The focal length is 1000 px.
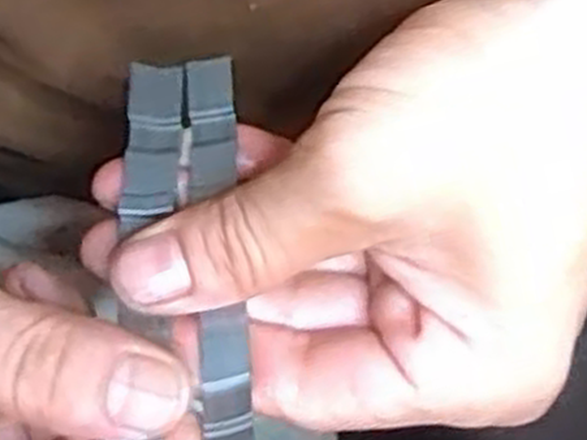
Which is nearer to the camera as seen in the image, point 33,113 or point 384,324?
point 384,324

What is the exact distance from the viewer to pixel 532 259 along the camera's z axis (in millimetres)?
196

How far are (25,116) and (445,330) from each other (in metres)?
0.203

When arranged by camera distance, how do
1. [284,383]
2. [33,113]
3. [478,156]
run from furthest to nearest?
[33,113]
[284,383]
[478,156]

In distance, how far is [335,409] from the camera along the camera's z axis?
0.210 m

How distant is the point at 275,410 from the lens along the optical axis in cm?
21.5

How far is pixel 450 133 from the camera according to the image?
0.628ft

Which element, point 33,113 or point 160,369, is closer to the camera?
point 160,369

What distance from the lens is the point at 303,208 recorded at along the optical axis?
20.0 cm

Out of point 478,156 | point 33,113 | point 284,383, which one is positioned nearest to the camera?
point 478,156

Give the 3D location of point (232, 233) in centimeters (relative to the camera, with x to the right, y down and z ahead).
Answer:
(-1.3, 0.3, 21.2)

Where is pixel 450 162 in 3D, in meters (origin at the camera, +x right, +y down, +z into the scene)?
(0.031, -0.011, 0.192)

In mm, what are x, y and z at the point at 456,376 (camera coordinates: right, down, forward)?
(33, 32, 202)

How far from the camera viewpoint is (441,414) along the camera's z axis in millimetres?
205

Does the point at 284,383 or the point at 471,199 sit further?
the point at 284,383

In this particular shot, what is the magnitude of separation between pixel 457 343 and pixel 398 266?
0.020 metres

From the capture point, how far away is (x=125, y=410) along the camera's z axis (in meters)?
0.206

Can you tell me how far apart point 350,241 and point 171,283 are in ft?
0.135

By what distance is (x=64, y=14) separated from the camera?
301 millimetres

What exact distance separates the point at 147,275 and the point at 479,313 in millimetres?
71

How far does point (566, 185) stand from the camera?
0.193m

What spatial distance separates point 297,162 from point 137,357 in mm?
52

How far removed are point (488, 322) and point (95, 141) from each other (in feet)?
0.595
